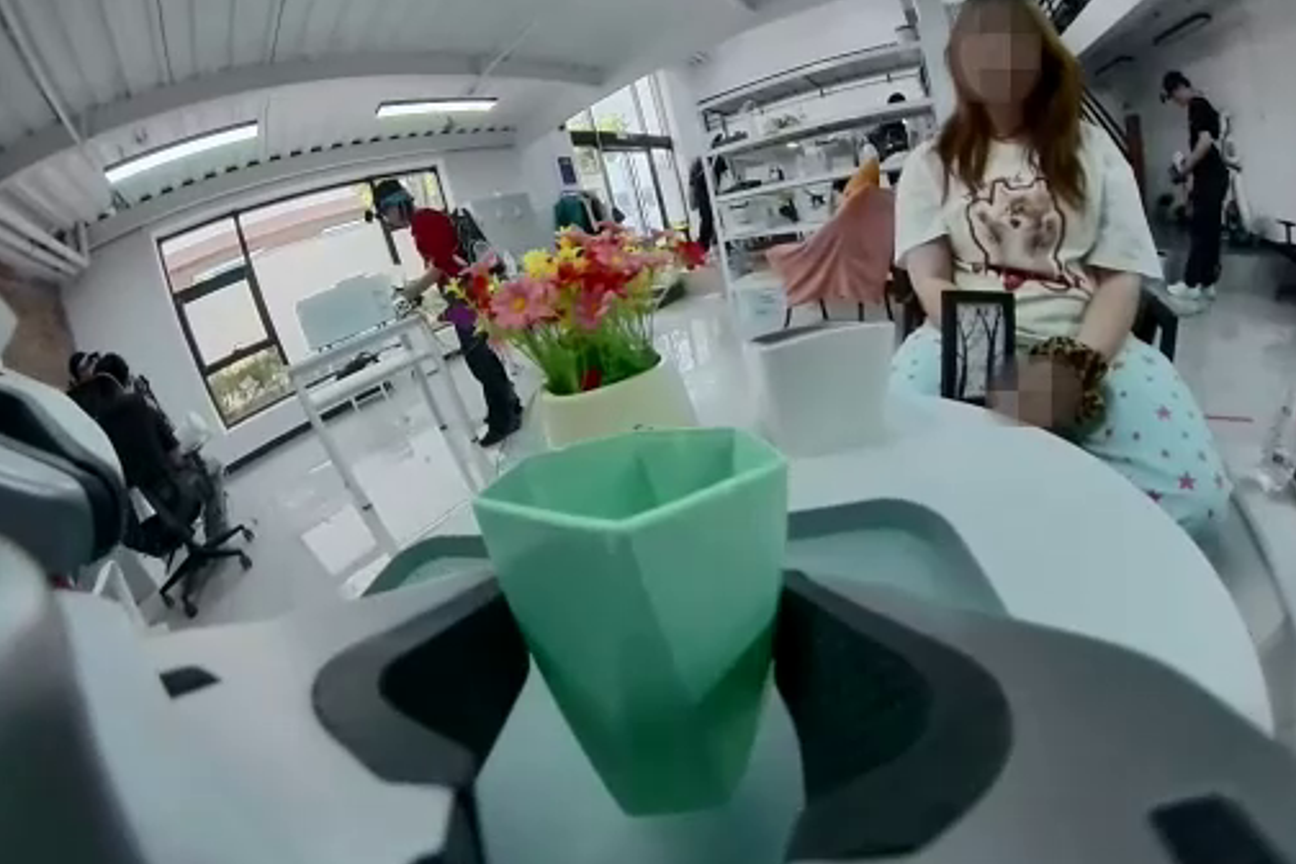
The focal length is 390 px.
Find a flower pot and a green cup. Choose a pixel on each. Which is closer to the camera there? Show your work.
Flower pot: at (651, 402), depth ≈ 28.1 cm
Green cup: at (636, 551), depth ≈ 5.5 cm
Compare the depths: 5.5 < 28.1
Closer: green cup
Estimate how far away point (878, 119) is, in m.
2.33
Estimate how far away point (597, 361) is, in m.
0.28
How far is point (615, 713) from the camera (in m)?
0.07
